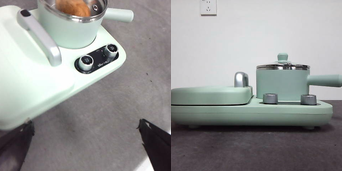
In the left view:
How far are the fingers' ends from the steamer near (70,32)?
Approximately 10.8 in.
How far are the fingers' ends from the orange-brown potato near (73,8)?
Approximately 12.1 in.
